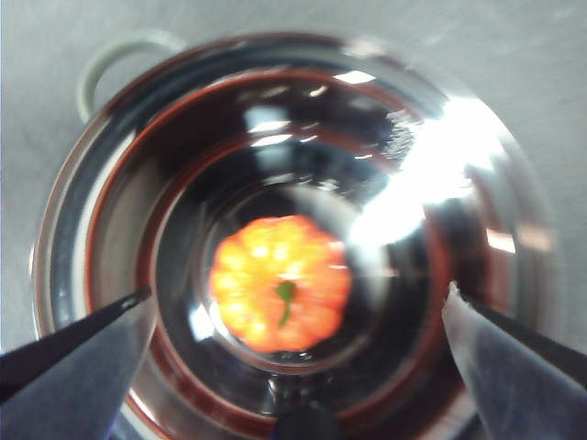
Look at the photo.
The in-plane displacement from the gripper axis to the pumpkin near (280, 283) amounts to 1 centimeter left and 4 centimeters down.
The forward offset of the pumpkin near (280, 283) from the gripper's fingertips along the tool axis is 7 centimeters.
